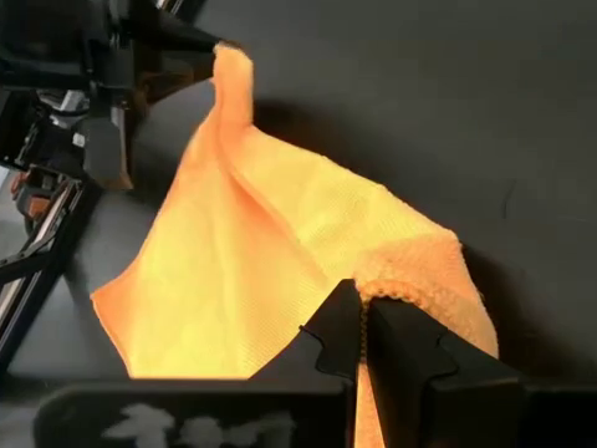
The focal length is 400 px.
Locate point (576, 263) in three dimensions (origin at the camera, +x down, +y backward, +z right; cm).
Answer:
(1.4, -13.9, 10.0)

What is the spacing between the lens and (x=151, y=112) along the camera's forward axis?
0.511 metres

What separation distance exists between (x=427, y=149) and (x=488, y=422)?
17.6 centimetres

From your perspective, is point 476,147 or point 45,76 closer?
point 476,147

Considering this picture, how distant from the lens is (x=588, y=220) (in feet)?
0.460

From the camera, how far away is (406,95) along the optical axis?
8.75 inches

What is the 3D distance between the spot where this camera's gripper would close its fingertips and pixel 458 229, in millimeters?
88

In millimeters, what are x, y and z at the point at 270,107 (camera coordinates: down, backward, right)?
(-91, -319, -21)

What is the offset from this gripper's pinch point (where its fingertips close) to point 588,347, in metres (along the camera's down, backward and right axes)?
(0.023, -0.020, 0.081)

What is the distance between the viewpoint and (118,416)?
36mm

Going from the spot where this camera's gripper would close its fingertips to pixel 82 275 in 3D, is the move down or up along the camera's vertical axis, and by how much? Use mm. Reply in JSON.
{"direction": "down", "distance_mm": 42}

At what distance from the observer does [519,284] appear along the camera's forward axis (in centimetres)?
15.0

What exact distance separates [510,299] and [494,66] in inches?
4.41

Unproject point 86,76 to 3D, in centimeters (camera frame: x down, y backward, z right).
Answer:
(-9.0, -25.0, -12.8)

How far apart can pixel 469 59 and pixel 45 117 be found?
1.632 feet

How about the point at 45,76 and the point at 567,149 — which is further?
the point at 45,76

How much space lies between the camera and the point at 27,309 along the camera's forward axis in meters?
0.566

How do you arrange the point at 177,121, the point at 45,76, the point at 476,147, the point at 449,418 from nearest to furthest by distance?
the point at 449,418
the point at 476,147
the point at 45,76
the point at 177,121

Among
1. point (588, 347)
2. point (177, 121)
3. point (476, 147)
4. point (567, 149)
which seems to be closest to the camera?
point (588, 347)

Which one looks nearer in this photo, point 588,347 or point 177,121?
point 588,347

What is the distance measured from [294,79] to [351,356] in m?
0.277

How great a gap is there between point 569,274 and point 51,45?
0.943ft

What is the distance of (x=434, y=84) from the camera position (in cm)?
21.1

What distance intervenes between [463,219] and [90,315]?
408 mm

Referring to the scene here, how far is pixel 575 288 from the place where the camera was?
0.137 metres

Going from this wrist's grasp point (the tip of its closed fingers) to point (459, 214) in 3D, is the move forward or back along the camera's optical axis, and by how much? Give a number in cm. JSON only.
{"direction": "forward", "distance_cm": 6.9}

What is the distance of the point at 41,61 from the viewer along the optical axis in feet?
0.792
